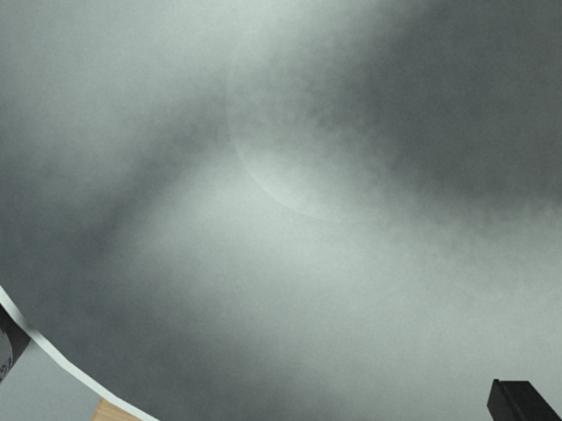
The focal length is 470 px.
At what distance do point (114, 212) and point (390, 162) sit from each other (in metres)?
0.09

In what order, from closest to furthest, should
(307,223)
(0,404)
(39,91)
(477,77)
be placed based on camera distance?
(39,91)
(477,77)
(307,223)
(0,404)

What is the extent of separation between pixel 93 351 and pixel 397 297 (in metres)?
0.10

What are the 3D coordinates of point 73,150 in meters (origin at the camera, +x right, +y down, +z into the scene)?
(-0.055, -0.016, 0.124)

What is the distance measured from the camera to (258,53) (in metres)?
0.14

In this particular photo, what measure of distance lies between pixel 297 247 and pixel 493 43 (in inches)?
3.40

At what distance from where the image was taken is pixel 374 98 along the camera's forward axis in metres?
0.14

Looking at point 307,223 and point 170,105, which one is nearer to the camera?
point 170,105

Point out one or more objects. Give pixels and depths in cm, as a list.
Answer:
- bowl [286, 198]: 15.6 cm

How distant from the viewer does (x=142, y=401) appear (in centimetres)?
12.9

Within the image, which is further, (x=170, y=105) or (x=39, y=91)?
(x=170, y=105)

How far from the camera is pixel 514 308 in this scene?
0.477ft

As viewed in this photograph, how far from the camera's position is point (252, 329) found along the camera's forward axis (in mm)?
154

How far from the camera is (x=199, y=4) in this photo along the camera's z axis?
127 millimetres

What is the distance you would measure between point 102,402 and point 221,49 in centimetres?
13.1

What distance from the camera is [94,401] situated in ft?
0.68

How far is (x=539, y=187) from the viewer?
14.3 centimetres

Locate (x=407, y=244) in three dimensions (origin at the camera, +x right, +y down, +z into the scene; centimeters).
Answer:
(4.3, 1.2, 16.0)
